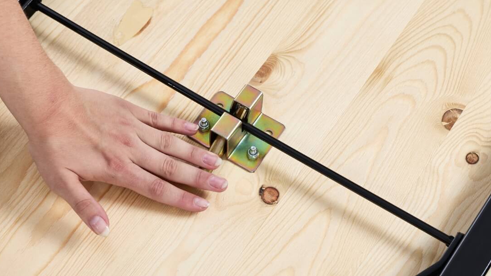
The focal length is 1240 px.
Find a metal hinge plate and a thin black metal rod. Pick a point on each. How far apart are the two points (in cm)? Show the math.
Metal hinge plate: pixel (232, 131), depth ~ 105.2 cm
Thin black metal rod: pixel (249, 126), depth ~ 105.7 cm
Gap in the image plane ~ 1.5 cm
Depth gap = 105.7 - 105.2 = 0.5 cm
Total distance = sqrt(gap in the image plane**2 + depth gap**2) = sqrt(1.5**2 + 0.5**2) = 1.6 cm
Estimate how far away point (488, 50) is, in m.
1.121
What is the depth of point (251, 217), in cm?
104.2
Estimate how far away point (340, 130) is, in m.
1.083
